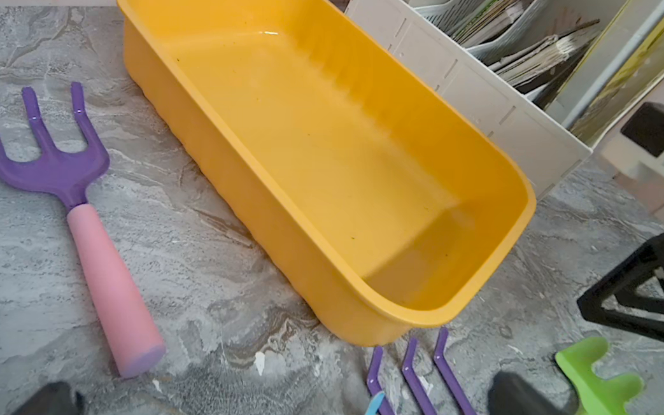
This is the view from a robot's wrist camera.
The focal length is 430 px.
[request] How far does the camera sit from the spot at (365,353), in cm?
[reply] Roughly 30.7 centimeters from the viewpoint.
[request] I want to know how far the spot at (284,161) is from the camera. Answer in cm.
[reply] Estimated at 36.7 centimeters.
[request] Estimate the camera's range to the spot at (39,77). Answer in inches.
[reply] The camera is 12.4 inches from the spot at (39,77).
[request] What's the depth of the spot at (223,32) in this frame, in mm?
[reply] It's roughly 429 millimeters from the lens.
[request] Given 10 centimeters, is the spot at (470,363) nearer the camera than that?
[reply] no
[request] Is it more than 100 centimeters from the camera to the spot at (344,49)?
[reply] no
